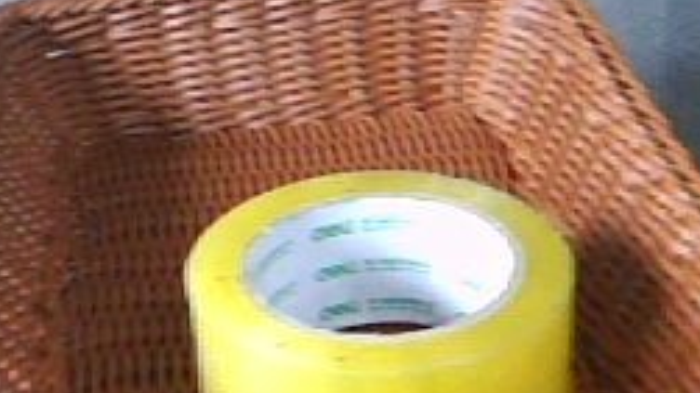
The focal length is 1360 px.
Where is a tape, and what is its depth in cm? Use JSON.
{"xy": [377, 310], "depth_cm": 45.1}
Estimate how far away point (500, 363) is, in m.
0.360
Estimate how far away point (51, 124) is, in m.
0.556
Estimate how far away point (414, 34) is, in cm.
57.9
